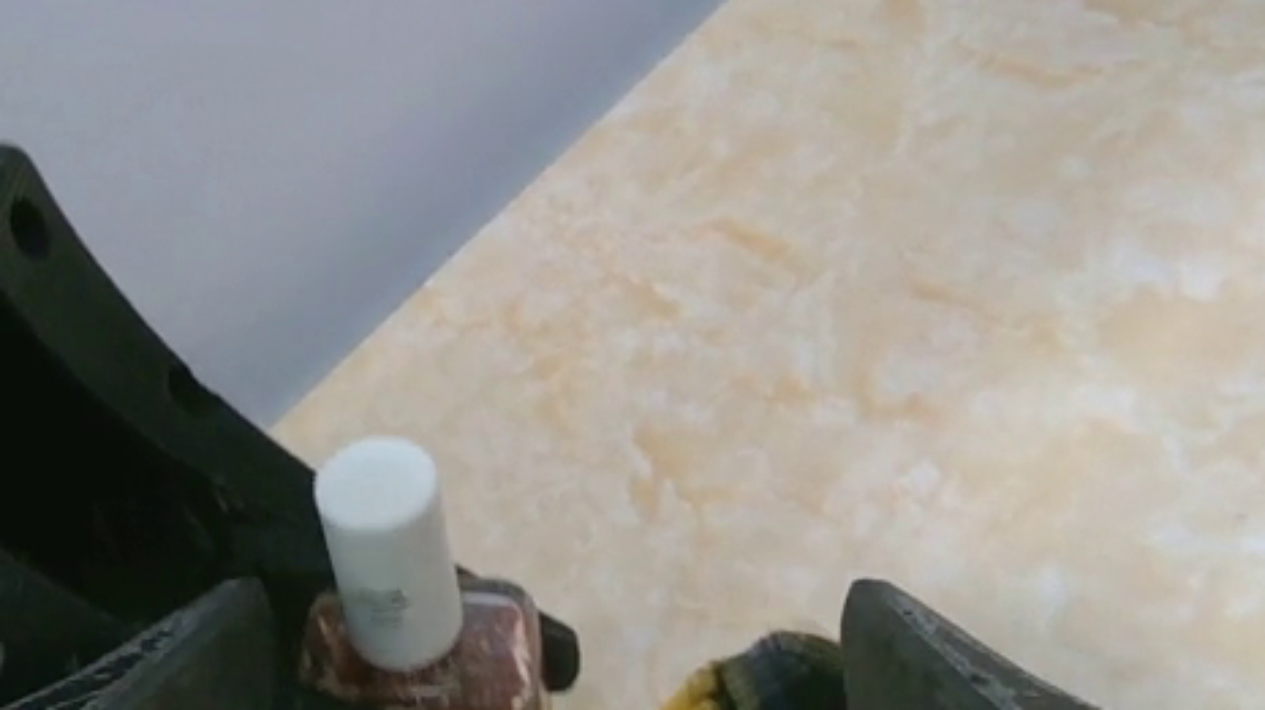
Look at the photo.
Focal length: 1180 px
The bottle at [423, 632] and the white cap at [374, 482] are 26 mm apart.
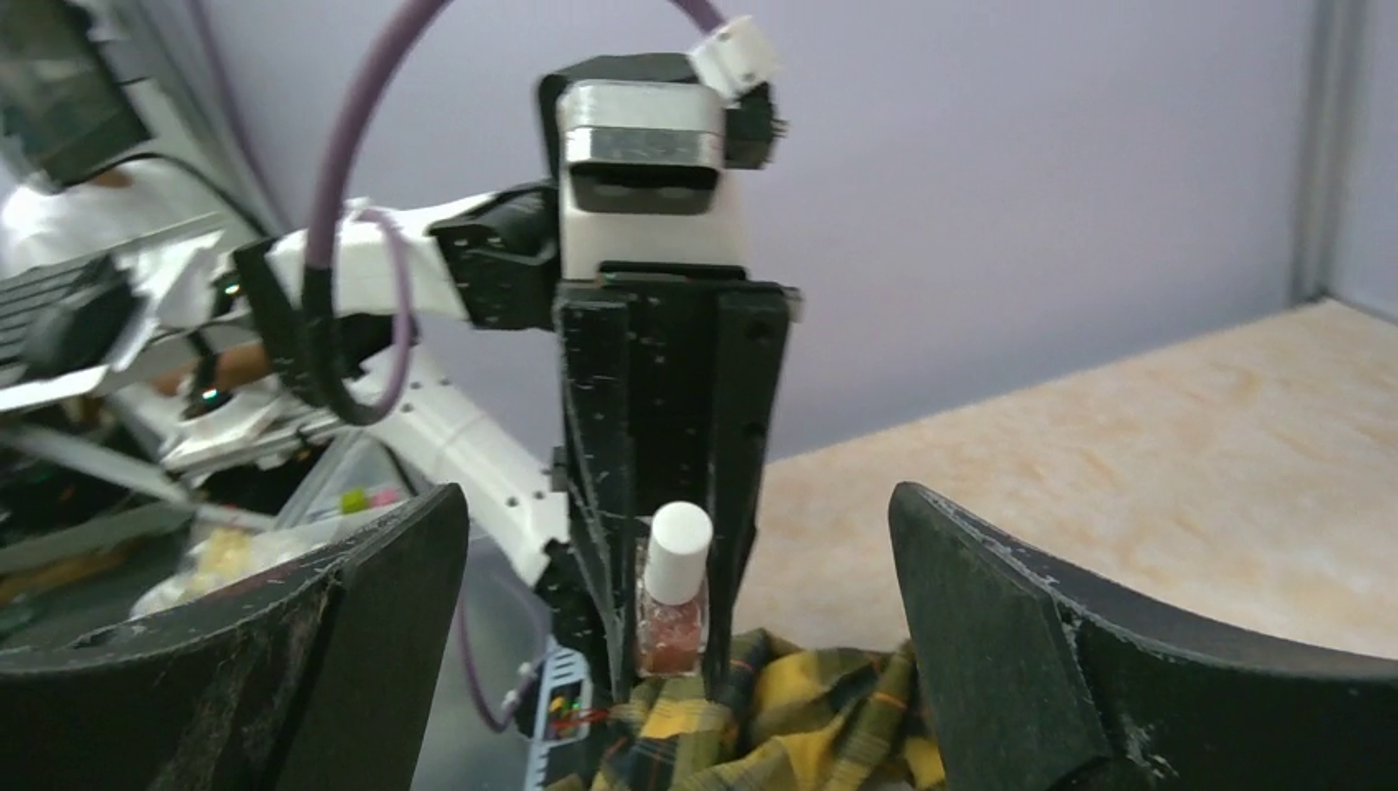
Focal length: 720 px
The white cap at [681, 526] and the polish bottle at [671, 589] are 22 mm apart.
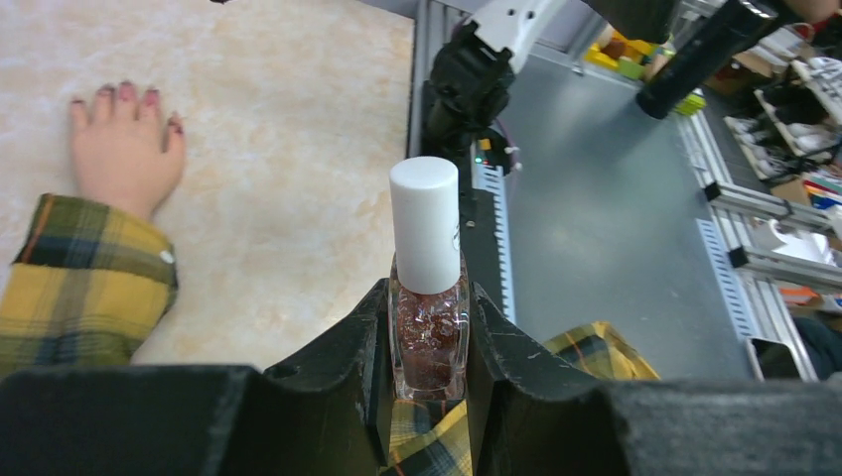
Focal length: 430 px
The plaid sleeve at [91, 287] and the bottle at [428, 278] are 307 mm apart.
